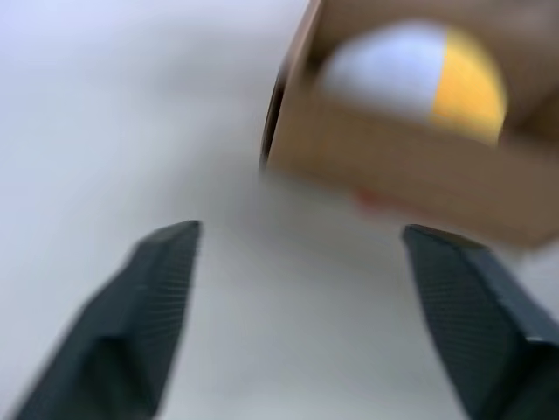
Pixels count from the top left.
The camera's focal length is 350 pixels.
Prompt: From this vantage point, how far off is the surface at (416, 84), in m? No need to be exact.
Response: 0.16 metres.

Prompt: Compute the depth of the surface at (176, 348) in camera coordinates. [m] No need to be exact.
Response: 0.08 metres.

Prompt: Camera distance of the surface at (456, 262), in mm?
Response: 72 millimetres.

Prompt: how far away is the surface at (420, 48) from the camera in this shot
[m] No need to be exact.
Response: 0.17 metres.

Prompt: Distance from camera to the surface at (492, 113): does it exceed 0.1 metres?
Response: Yes.

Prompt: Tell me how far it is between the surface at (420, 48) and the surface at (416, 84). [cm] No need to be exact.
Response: 2 centimetres.

